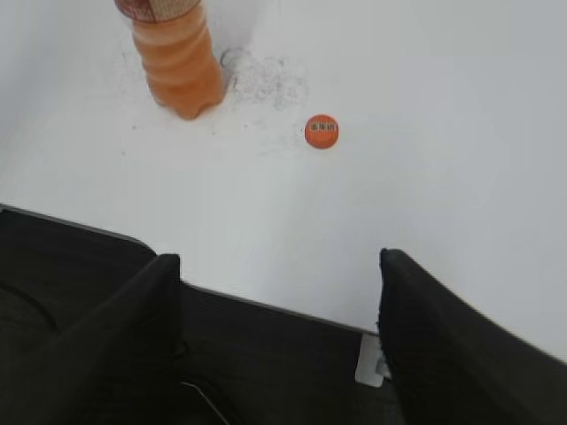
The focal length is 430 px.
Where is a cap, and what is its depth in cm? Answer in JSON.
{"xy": [322, 132], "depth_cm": 36.4}
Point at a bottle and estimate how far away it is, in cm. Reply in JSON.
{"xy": [181, 67], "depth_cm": 32.4}
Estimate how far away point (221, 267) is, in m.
0.33
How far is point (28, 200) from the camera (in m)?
0.35
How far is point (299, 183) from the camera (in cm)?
35.8
